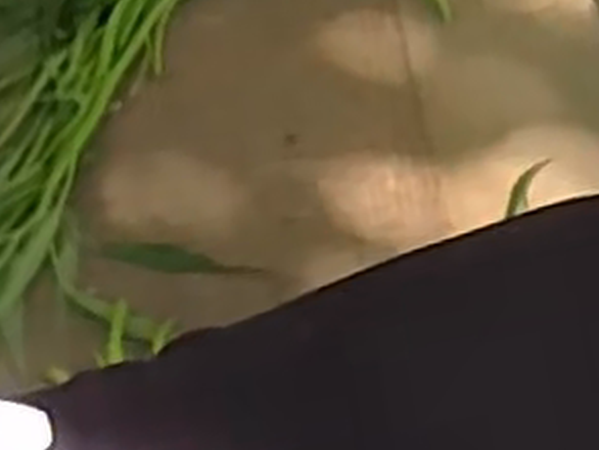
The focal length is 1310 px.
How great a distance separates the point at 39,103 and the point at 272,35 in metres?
0.190

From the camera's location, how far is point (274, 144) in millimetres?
1002

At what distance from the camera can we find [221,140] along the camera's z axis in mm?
1001

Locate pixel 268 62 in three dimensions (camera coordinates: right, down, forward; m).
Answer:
(-0.024, -0.128, 1.039)

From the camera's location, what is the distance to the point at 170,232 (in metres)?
0.985

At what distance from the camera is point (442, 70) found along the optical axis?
105.9 centimetres

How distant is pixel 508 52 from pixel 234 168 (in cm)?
25.1

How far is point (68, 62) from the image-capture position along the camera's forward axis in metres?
1.039

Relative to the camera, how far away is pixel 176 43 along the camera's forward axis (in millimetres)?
1035

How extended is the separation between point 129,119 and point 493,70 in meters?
0.295

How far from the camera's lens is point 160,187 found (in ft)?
3.246

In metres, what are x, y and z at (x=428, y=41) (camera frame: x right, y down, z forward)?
(0.106, -0.150, 1.073)

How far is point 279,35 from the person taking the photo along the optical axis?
1.055 m

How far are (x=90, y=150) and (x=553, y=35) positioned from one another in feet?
1.271

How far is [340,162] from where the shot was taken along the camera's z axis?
39.51 inches

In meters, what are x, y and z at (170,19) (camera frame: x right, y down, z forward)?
(-0.101, -0.162, 1.050)
